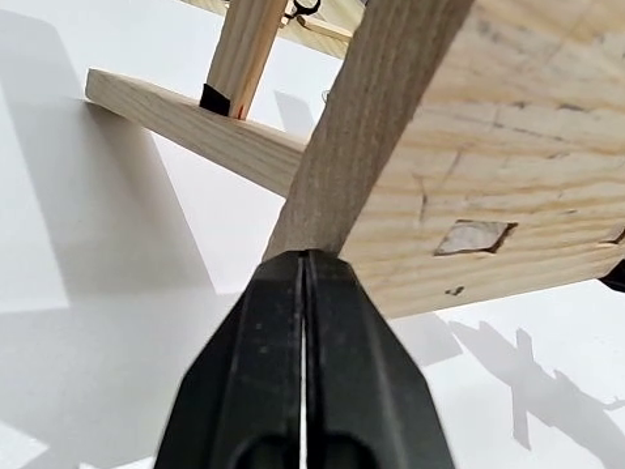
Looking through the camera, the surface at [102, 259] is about 0.192 m away.
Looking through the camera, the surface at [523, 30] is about 0.081 m away.
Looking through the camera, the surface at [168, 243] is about 0.216 m away.
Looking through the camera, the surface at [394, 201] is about 0.091 m away.
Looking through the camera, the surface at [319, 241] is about 0.101 m away.
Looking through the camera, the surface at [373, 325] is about 0.068 m away.
